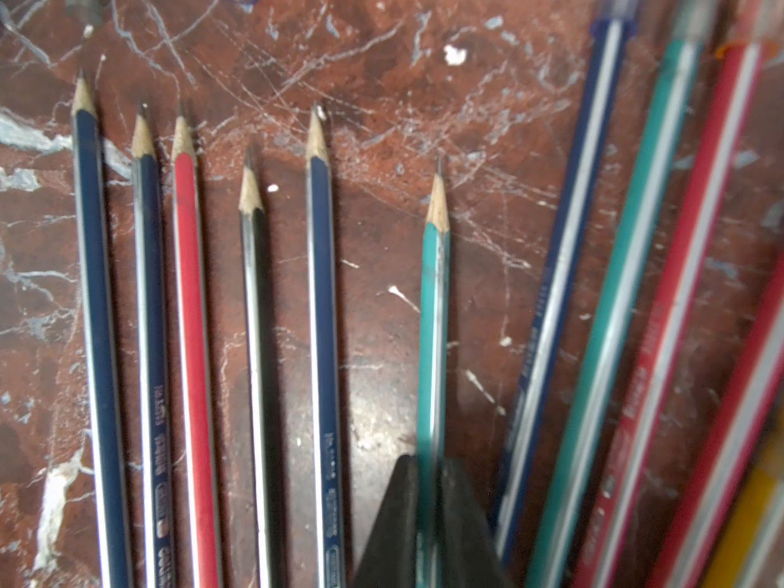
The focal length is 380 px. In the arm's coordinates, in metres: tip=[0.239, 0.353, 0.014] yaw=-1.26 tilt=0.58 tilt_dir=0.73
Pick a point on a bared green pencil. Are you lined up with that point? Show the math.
Bared green pencil: at (435, 326)
Going straight down, the gripper lands at: (429, 472)
Error right in the image ~ 0.002 m
Error up in the image ~ 0.035 m
Image right, in the arm's axes = (cos(yaw), sin(yaw)) = (cos(-1.26), sin(-1.26)) = (0.306, -0.952)
Image up, in the arm's axes = (-sin(yaw), cos(yaw)) = (0.952, 0.306)
Move = error right * image right + error up * image up = 0.002 * (0.306, -0.952) + 0.035 * (0.952, 0.306) = (0.034, 0.009) m
Target = tip + move = (0.239, 0.353) + (0.034, 0.009) = (0.273, 0.362) m
Distance to move = sqrt(0.034**2 + 0.009**2) = 0.035 m
Lined up (within 0.02 m)? 0.035 >= 0.02, so no
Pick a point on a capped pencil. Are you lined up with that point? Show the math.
Capped pencil: at (631, 268)
Going straight down, the gripper lands at: (429, 472)
Error right in the image ~ 0.047 m
Error up in the image ~ 0.049 m
Image right, in the arm's axes = (cos(yaw), sin(yaw)) = (cos(-1.26), sin(-1.26)) = (0.306, -0.952)
Image up, in the arm's axes = (-sin(yaw), cos(yaw)) = (0.952, 0.306)
Move = error right * image right + error up * image up = 0.047 * (0.306, -0.952) + 0.049 * (0.952, 0.306) = (0.061, -0.030) m
Target = tip + move = (0.239, 0.353) + (0.061, -0.030) = (0.300, 0.323) m
Distance to move = sqrt(0.061**2 + (-0.030)**2) = 0.068 m
Lined up (within 0.02 m)? 0.068 >= 0.02, so no
